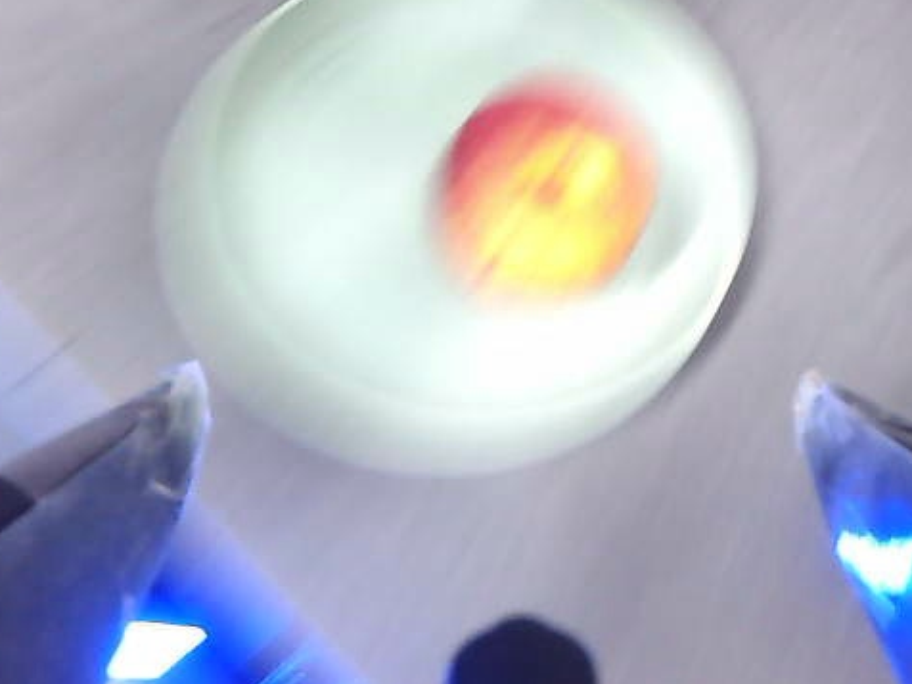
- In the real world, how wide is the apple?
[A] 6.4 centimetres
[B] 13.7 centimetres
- [A]
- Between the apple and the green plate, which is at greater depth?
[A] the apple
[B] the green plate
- [B]
